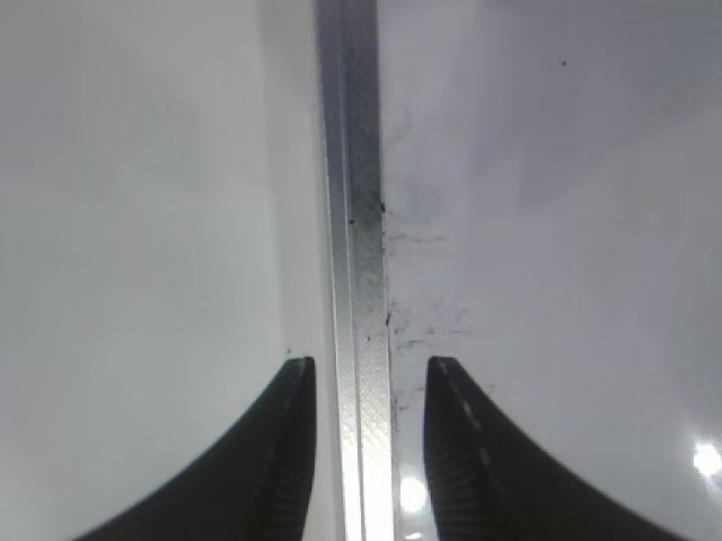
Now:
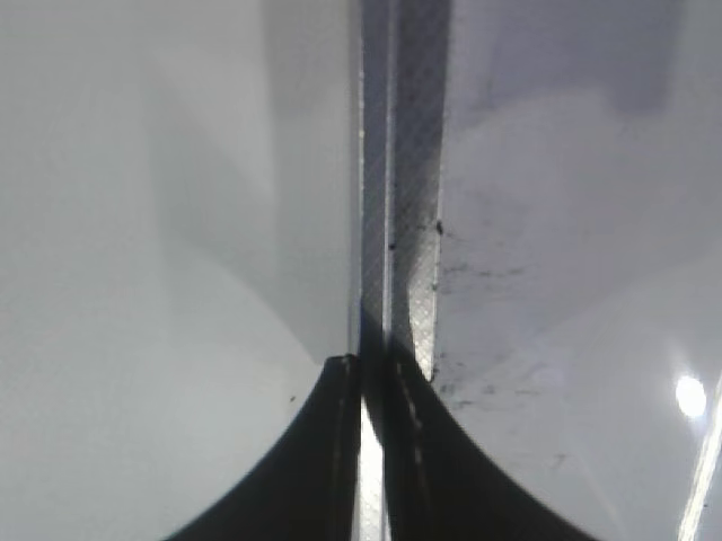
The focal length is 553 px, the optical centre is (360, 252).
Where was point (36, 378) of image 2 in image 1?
[103, 327]
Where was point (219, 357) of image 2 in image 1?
[234, 310]
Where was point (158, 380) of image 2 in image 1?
[190, 328]
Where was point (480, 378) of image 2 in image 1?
[421, 321]
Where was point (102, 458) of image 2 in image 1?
[146, 392]
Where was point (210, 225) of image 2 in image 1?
[229, 212]
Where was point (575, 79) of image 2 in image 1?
[464, 108]
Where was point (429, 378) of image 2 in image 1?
[385, 320]
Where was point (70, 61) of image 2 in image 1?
[142, 105]
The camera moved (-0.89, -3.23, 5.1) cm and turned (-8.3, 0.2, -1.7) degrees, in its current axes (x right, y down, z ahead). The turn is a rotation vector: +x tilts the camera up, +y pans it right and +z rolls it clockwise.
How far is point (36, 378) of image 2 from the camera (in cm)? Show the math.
Match in image 1: (103, 327)
Lens distortion: small
Without the rotation = (103, 327) rotated by (8.3, -0.2, 1.7) degrees = (102, 239)
Shift in y = 239 - 378 = -139 px
Pixels from centre = 239 - 252 = -13 px
Depth = (focal length × move down - pixels from centre × move ahead) / shift = (553 × (-3.23) - (-13) × 5.1) / (-139) = (-1786.19 - (-66.3)) / (-139) = -1719.89 / (-139) = 12.4 cm
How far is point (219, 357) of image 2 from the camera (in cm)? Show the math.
Match in image 1: (234, 310)
Lens distortion: small
Without the rotation = (234, 310) rotated by (8.3, -0.2, 1.7) degrees = (232, 226)
Shift in y = 226 - 357 = -131 px
Pixels from centre = 226 - 252 = -26 px
Depth = (focal length × move down - pixels from centre × move ahead) / shift = (553 × (-3.23) - (-26) × 5.1) / (-131) = (-1786.19 - (-132.6)) / (-131) = -1653.59 / (-131) = 12.6 cm
